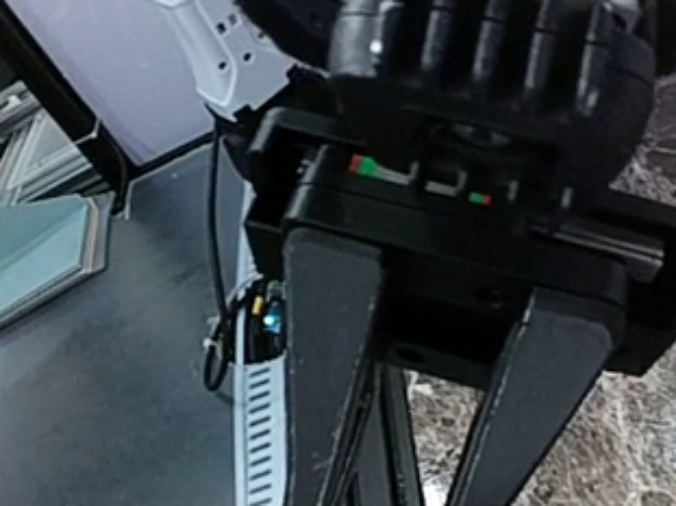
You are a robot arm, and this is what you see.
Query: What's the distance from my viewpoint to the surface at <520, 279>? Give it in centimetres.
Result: 14.0 cm
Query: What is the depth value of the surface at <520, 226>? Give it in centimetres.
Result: 14.3 cm
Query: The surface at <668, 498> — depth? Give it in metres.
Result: 0.355 m
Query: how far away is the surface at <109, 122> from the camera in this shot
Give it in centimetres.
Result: 80.9 cm
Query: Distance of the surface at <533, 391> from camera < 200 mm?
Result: Yes
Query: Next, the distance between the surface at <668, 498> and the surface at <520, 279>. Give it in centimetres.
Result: 28.6 cm
